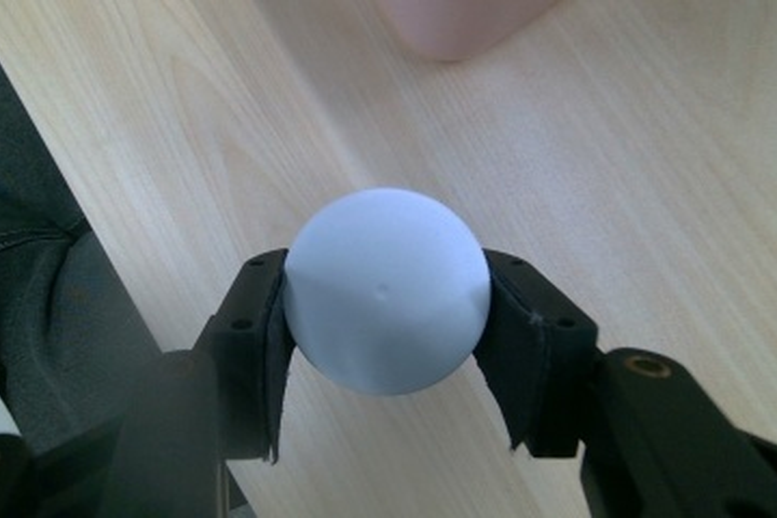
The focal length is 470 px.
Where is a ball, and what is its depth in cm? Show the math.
Pixel: (387, 288)
Edge pixels: (283, 291), (488, 291)
Size in the image = 488 − 283 = 205 px
Real size ≈ 4.0 cm
Distance = focal length × real size / size in the image = 470 × 4.0 / 205 = 9.2 cm
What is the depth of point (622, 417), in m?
0.06
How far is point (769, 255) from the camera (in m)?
0.17
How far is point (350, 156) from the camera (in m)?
0.18
